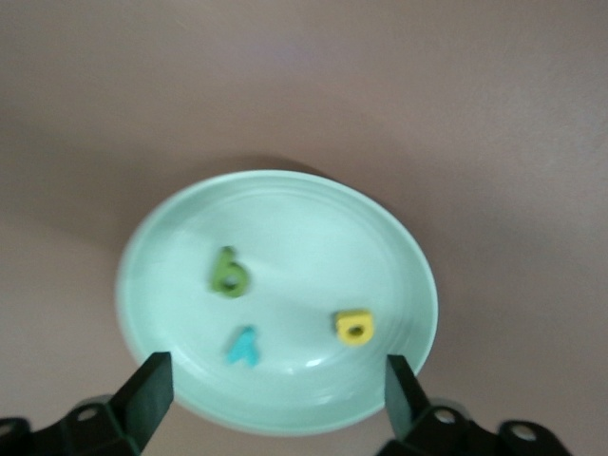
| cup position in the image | cup not visible |
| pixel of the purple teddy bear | purple teddy bear not found |
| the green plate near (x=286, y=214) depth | 9 in |
